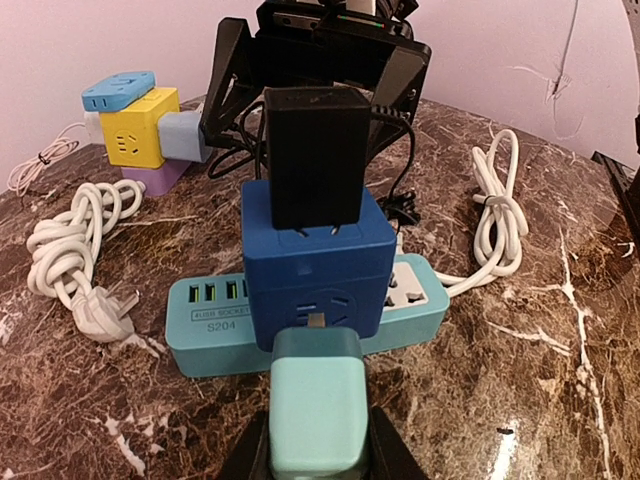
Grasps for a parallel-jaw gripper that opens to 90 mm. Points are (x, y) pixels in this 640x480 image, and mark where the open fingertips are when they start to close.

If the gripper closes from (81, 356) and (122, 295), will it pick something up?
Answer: Yes

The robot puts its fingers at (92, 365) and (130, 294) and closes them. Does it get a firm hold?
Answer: Yes

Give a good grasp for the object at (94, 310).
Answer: [[86, 360], [119, 294]]

